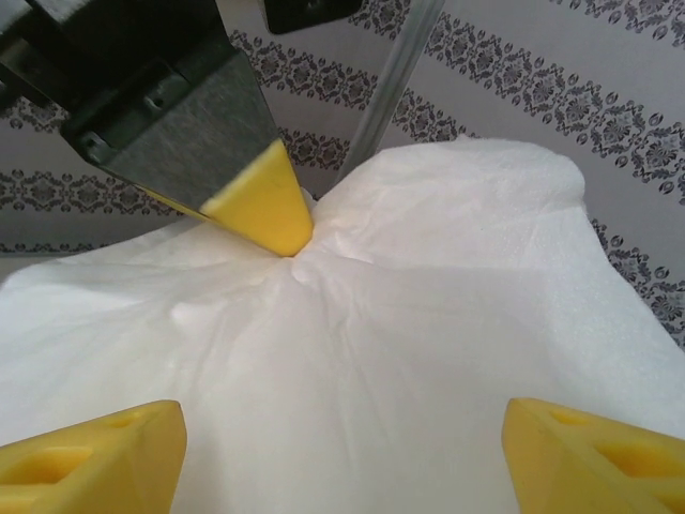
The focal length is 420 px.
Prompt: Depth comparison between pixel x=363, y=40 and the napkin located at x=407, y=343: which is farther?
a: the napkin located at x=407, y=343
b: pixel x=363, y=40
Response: b

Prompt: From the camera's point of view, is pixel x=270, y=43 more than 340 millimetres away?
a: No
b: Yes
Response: b

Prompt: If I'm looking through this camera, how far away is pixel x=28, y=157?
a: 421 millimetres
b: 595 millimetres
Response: b

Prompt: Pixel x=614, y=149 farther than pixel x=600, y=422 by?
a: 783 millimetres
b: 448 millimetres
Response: b

